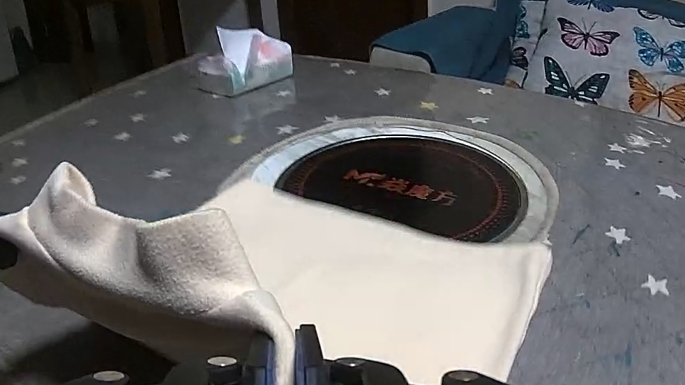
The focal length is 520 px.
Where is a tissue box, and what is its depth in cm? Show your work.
Pixel: (244, 65)
Edge pixels: (199, 59), (292, 65)
Apparent size = √((292 - 199)² + (65 - 59)²) = 93 px
Physical size ≈ 14.2 cm
Depth = focal length · physical size / apparent size = 520 · 14.2 / 93 = 79.4 cm
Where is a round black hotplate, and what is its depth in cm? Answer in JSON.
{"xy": [404, 194], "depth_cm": 46.9}
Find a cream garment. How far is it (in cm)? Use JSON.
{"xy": [395, 281], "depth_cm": 35.3}
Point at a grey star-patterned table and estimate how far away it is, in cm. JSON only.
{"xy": [667, 288], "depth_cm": 30.5}
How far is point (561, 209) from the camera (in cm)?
41.2
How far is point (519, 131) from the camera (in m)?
0.554
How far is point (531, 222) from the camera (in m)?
0.404
